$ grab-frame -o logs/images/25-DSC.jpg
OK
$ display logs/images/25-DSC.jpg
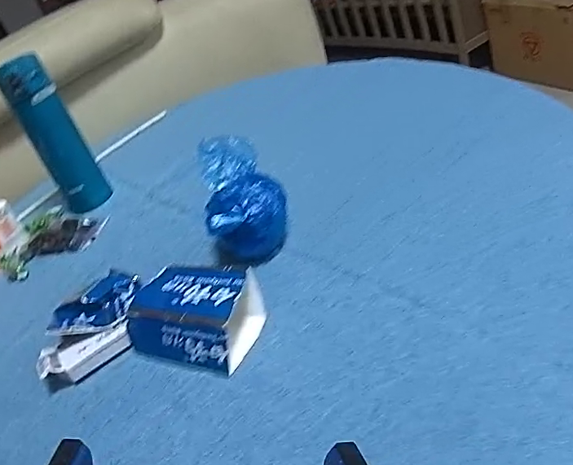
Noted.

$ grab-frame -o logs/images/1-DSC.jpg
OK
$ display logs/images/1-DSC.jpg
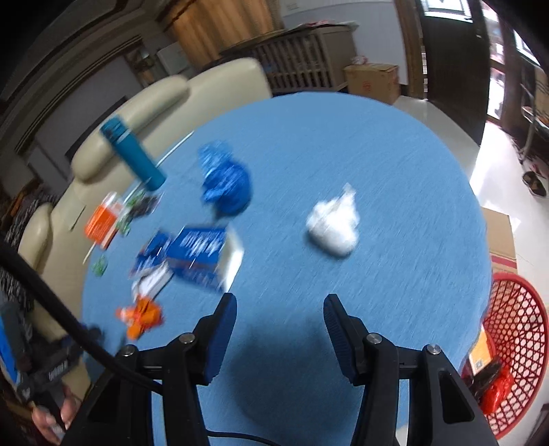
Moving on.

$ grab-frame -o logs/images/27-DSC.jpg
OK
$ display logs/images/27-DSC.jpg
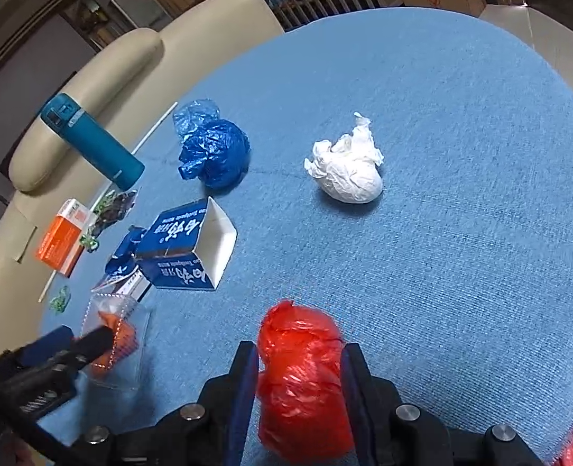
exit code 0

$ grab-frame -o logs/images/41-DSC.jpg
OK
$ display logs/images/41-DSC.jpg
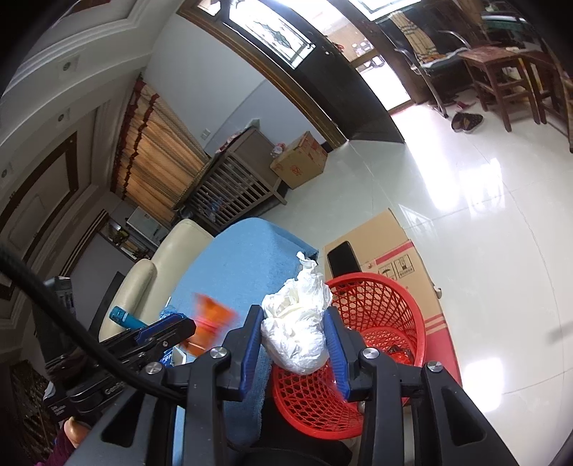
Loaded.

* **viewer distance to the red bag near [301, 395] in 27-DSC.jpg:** 11.2 cm
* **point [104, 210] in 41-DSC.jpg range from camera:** 348.1 cm
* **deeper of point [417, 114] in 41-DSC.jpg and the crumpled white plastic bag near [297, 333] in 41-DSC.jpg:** Point [417, 114] in 41-DSC.jpg
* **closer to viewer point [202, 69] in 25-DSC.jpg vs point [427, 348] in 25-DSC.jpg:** Point [427, 348] in 25-DSC.jpg
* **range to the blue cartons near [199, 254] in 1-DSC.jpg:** 21.7 cm
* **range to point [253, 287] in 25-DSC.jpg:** 34.2 cm
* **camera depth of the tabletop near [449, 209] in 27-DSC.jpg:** 18.4 cm
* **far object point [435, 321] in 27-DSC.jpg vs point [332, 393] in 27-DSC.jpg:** Point [435, 321] in 27-DSC.jpg
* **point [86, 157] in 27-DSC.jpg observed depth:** 47.9 cm
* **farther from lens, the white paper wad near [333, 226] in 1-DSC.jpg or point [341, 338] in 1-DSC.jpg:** The white paper wad near [333, 226] in 1-DSC.jpg
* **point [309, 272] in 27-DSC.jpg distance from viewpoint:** 21.3 cm
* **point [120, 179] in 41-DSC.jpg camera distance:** 333.0 cm
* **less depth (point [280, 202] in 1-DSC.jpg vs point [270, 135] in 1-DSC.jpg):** Point [280, 202] in 1-DSC.jpg
